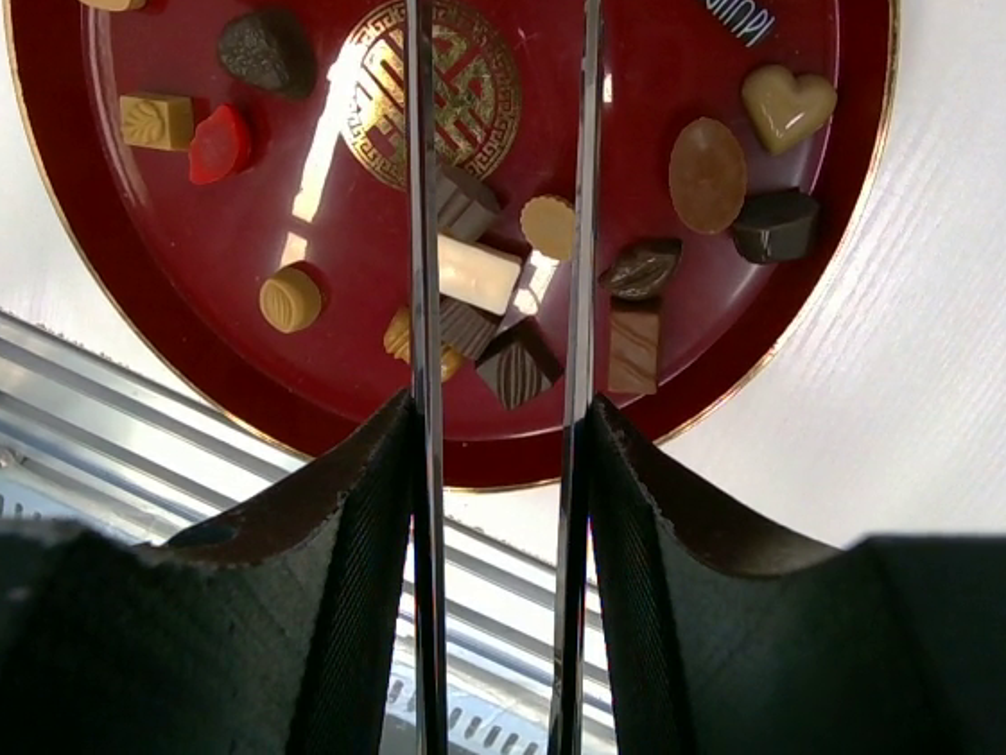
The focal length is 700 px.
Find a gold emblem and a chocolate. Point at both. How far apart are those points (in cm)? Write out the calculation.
Gold emblem: pixel (477, 83), depth ≈ 24.7 cm
Chocolate: pixel (644, 266), depth ≈ 24.9 cm
Gap across the image ≈ 8.7 cm
Depth gap = 24.9 - 24.7 = 0.2 cm
Distance = √(gap across the image² + depth gap²) = √(8.7² + 0.2²) = 8.7 cm
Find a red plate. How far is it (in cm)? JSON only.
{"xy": [182, 253], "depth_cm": 29.3}
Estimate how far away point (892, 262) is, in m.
0.247
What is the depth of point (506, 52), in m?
0.242
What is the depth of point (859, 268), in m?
0.249
